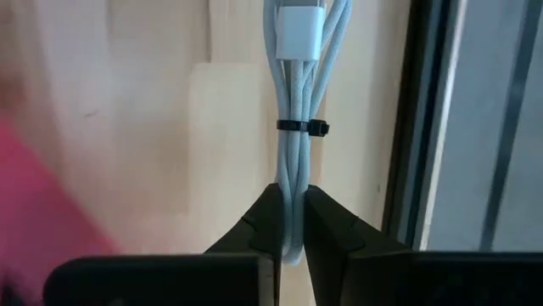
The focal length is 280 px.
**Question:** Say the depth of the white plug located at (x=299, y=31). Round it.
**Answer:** 9 centimeters

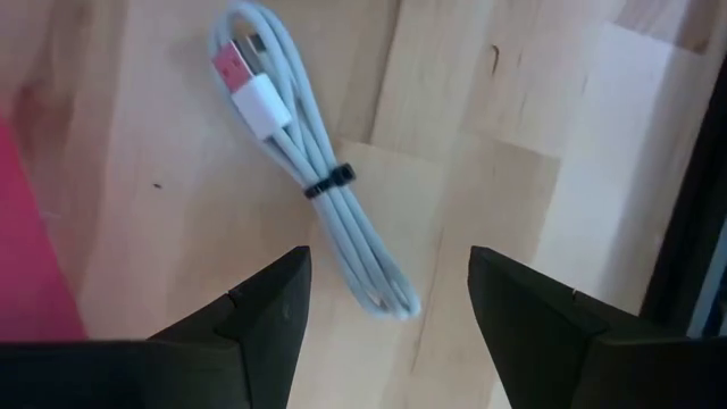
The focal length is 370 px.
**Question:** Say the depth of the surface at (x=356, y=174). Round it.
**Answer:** 14 centimeters

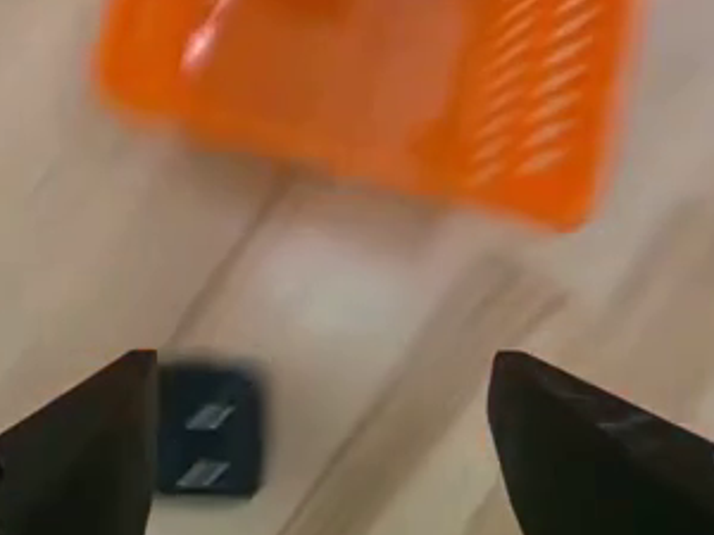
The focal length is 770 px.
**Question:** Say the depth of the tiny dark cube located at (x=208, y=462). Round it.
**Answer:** 20 centimeters

